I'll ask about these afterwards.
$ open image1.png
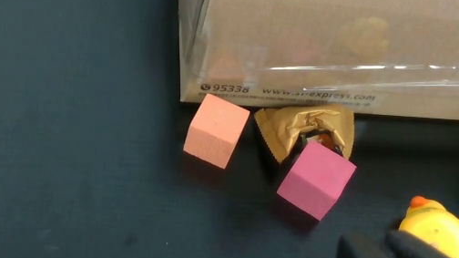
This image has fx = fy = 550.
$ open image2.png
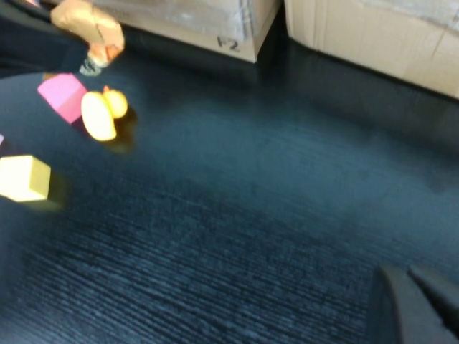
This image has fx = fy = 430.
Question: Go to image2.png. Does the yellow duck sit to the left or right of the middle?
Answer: Left.

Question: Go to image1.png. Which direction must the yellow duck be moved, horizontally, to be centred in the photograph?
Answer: Left.

